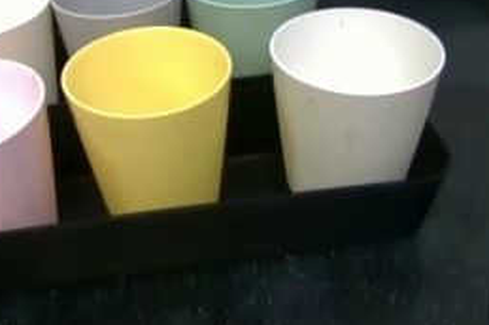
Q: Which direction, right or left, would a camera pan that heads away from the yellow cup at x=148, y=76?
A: right
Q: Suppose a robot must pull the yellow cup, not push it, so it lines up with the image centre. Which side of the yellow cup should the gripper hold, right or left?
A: right
